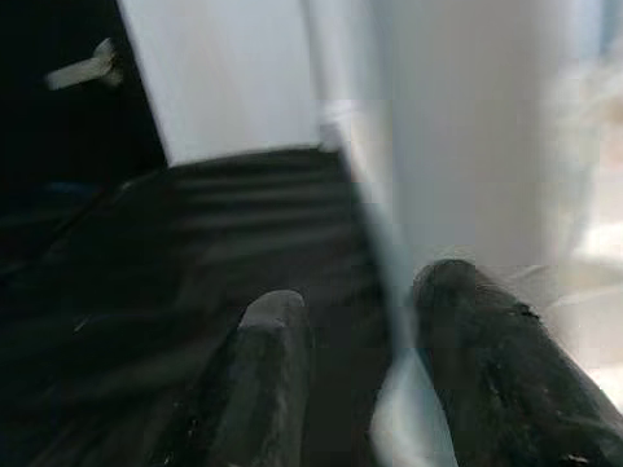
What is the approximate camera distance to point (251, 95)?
66.3cm

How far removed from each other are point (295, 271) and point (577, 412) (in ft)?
0.946

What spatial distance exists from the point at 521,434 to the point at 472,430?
1.1cm

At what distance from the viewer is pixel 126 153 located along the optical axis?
0.763 m

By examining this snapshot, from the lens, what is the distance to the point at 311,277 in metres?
0.329

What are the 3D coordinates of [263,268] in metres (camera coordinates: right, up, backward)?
(-0.033, -0.024, -0.360)

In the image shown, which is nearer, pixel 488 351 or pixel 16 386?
pixel 488 351

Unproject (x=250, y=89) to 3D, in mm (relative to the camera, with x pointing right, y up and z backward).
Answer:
(-76, 179, -660)

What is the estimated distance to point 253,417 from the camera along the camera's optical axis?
6.3 centimetres

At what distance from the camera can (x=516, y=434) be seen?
0.199 feet

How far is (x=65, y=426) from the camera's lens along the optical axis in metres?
0.232

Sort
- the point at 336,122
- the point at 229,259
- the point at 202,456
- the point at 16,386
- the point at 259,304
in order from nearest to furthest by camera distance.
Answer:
1. the point at 202,456
2. the point at 259,304
3. the point at 16,386
4. the point at 229,259
5. the point at 336,122

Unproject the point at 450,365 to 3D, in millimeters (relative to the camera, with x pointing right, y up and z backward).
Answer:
(20, -19, -77)

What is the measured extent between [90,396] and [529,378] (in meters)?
0.238

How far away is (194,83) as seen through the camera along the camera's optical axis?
0.676 meters

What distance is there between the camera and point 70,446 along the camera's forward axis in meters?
0.220

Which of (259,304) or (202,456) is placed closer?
(202,456)

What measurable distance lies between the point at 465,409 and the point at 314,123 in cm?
58.3

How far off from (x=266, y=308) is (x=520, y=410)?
0.043 meters

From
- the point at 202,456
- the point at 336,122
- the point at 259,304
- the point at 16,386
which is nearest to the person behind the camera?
the point at 202,456

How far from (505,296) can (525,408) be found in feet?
0.082

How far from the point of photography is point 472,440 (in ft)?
0.228

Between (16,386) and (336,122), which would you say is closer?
(16,386)
